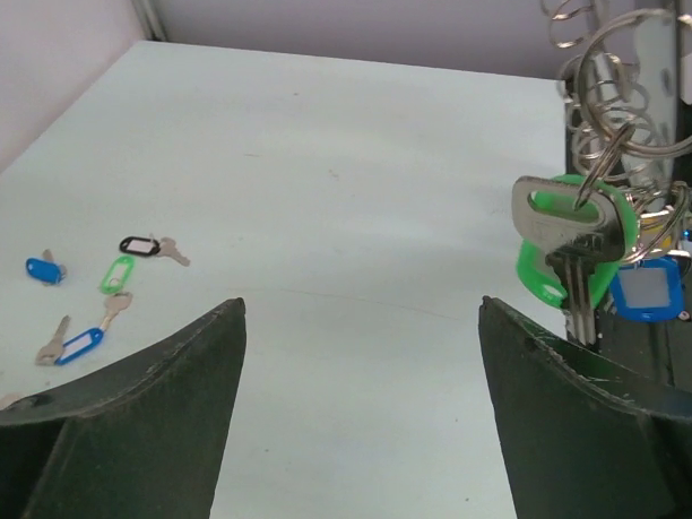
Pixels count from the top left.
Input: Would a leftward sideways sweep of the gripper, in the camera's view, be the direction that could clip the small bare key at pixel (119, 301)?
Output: Yes
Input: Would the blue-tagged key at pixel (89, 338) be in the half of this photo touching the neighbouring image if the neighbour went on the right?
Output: No
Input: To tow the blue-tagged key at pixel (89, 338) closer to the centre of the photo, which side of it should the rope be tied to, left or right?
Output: Right
